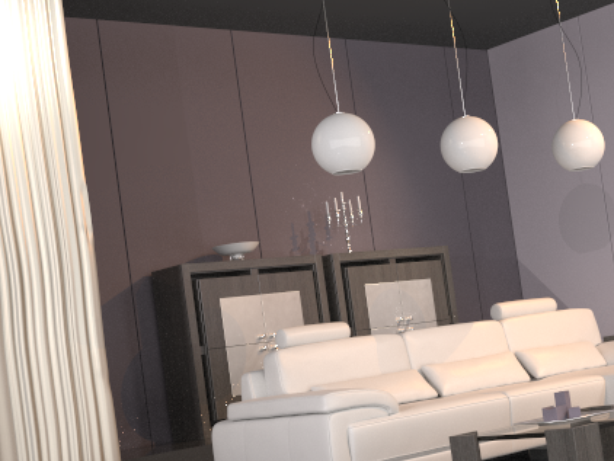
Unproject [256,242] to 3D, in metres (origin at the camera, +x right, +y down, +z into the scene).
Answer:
(-0.32, 0.08, 8.45)

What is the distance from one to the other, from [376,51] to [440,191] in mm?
1171

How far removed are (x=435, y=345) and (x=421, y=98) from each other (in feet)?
11.8

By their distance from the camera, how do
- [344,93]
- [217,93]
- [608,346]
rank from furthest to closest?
[344,93], [217,93], [608,346]

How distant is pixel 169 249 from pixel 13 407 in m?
2.20

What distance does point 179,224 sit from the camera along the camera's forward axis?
8539mm

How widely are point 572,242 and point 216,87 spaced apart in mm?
3019

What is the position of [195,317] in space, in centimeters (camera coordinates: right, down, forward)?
(-67, 54, 803)

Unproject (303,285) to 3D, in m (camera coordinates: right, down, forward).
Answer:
(-0.02, 0.36, 8.53)

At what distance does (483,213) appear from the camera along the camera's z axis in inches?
402

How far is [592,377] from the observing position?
6539 mm

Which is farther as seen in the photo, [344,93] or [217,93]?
[344,93]

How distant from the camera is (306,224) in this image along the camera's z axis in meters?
9.15

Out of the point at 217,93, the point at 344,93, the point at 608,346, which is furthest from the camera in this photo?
the point at 344,93

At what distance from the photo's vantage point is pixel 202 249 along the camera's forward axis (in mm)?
8614

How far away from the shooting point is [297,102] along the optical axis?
30.4ft

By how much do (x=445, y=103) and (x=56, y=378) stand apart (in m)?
4.58

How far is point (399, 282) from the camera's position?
9024 millimetres

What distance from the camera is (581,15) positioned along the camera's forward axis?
31.8ft

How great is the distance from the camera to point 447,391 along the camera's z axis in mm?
6585

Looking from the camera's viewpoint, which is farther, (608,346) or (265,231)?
(265,231)

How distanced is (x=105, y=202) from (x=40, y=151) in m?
1.52
